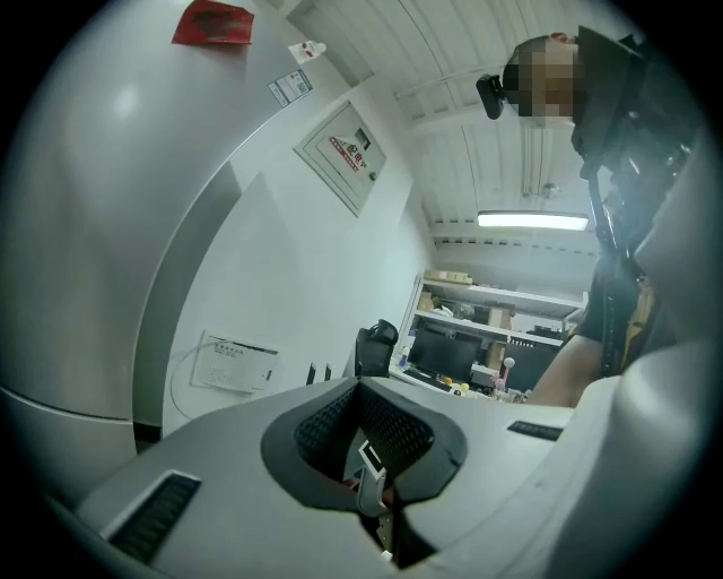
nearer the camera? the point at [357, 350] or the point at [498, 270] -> The point at [357, 350].
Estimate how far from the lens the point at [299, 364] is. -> 0.77 m.
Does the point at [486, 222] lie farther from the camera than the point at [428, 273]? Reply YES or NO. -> NO.
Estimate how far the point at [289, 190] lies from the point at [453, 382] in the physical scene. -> 1.97 m.
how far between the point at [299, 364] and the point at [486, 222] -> 2.09 m.
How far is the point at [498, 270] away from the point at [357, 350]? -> 2.60 m.
